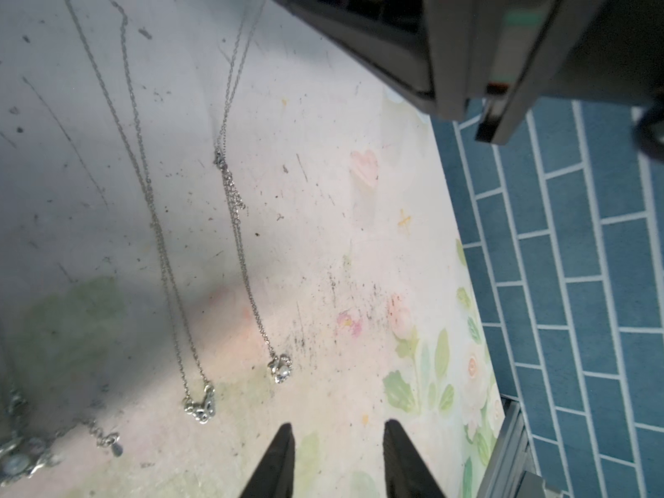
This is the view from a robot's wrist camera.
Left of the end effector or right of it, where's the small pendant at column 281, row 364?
From what I can see, left.
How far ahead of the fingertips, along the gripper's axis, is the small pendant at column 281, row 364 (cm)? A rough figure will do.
Around 6 cm forward.
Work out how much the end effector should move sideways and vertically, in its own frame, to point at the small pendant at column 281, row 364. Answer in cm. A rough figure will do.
It's 4 cm left and 4 cm down.
